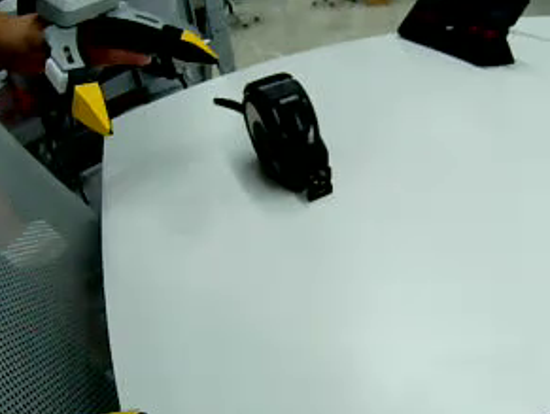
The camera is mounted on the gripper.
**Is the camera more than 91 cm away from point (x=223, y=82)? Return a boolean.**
False

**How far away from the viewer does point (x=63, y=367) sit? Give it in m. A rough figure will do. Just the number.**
0.24

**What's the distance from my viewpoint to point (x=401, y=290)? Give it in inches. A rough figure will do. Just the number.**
9

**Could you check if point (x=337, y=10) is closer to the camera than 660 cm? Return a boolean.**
True

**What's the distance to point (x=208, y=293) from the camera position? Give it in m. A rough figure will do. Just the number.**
0.26

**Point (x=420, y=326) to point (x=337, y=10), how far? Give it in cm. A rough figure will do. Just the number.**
393

